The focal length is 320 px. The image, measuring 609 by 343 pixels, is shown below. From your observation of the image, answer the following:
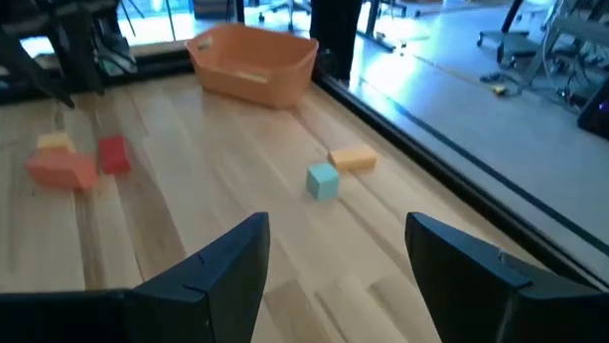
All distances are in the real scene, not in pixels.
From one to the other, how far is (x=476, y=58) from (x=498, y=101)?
2.865 feet

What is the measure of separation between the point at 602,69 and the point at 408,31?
5.787 ft

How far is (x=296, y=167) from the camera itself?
17.10 inches

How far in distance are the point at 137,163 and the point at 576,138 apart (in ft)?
8.905

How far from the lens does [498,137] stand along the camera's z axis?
2106 millimetres

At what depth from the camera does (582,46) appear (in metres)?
2.677

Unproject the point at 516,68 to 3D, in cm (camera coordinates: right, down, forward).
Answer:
(200.3, -97.9, 299.3)

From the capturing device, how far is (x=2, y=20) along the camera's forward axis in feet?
0.974

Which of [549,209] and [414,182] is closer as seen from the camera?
[414,182]

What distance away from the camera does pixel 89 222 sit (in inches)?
13.64

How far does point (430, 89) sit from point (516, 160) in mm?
899

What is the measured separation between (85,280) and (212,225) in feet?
0.399

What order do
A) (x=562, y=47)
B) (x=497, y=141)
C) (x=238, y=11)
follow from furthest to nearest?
(x=562, y=47) → (x=238, y=11) → (x=497, y=141)

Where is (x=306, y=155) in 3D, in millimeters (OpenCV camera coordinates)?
(3, -22, 454)

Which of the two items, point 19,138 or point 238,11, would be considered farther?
point 238,11

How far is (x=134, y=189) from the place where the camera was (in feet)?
1.267

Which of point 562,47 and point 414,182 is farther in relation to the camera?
point 562,47

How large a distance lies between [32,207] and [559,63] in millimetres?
3732

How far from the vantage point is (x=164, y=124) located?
0.488 metres

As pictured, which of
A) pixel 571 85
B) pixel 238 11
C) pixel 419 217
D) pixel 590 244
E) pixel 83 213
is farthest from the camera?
pixel 571 85

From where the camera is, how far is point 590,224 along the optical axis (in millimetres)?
1572

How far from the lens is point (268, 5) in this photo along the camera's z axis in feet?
11.048

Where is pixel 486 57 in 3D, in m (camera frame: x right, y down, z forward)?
(1.811, -1.139, 3.159)
